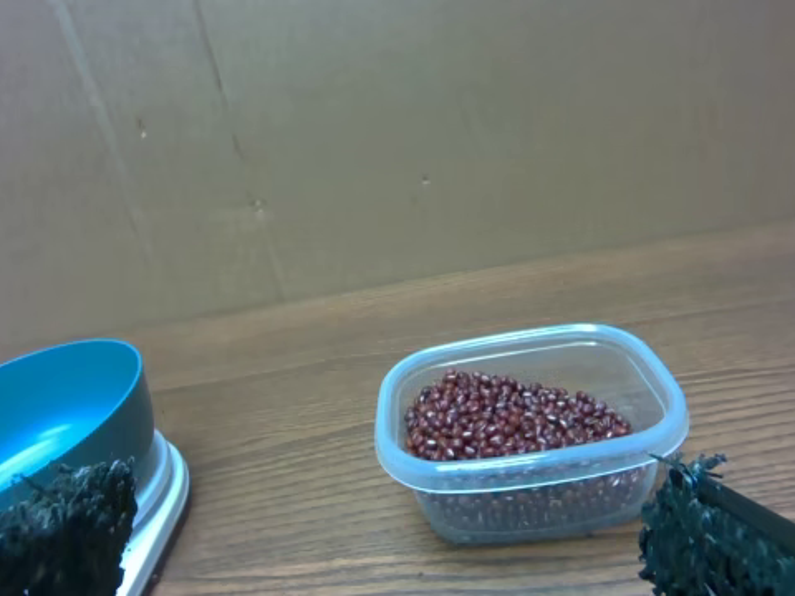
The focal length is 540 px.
Horizontally, the blue bowl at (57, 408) is offset from the gripper to the left.
The blue bowl lies ahead of the gripper tips, along the gripper axis, by 249 millimetres.
